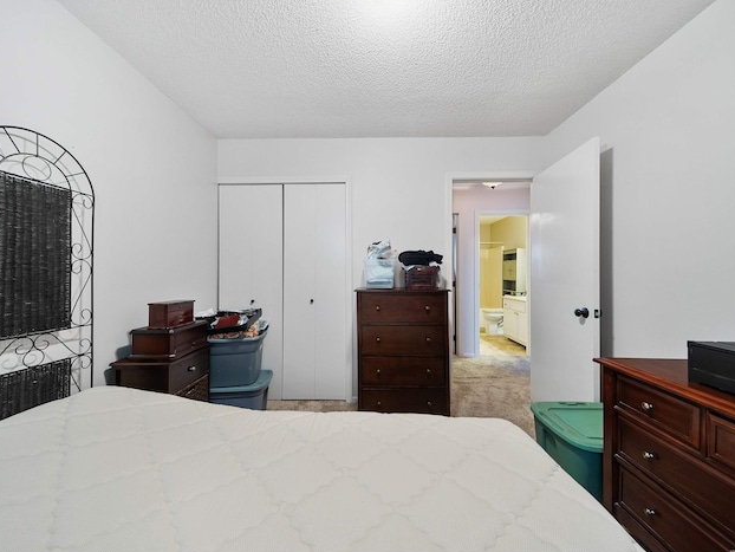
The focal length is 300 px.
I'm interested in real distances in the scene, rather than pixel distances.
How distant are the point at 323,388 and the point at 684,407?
8.18ft

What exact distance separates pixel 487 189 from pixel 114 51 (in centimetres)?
419

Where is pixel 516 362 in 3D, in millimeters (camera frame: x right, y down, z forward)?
(2083, 1194, 4134)

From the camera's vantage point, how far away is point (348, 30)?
1.54 meters

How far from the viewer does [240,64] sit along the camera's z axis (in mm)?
1826

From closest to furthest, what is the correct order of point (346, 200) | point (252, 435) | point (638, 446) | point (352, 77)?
point (252, 435) < point (638, 446) < point (352, 77) < point (346, 200)

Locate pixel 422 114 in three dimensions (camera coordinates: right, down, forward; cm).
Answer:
(45, -132, 241)

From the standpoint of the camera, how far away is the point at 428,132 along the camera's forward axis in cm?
275

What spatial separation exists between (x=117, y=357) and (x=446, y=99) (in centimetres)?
278

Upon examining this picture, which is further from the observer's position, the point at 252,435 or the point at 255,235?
the point at 255,235

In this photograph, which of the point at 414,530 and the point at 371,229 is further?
the point at 371,229

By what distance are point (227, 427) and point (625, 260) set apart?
94.8 inches

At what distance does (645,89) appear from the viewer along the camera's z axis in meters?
1.74

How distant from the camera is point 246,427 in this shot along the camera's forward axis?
40.9 inches

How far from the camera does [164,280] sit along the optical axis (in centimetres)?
220

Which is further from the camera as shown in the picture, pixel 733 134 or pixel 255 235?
pixel 255 235

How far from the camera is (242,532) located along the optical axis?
61 centimetres

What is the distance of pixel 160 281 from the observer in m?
2.15

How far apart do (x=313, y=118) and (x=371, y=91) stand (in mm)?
624

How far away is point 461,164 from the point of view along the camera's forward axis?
9.39 ft

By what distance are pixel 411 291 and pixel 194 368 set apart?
163 cm

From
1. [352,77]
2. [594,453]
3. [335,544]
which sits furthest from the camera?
[352,77]

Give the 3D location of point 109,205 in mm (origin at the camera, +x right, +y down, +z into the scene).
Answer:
(-1486, -411, 1740)
